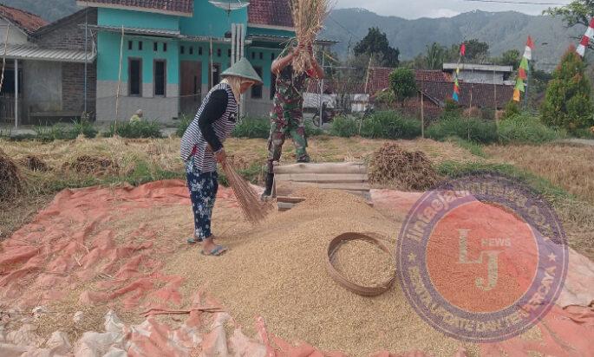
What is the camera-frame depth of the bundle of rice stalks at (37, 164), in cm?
631.6
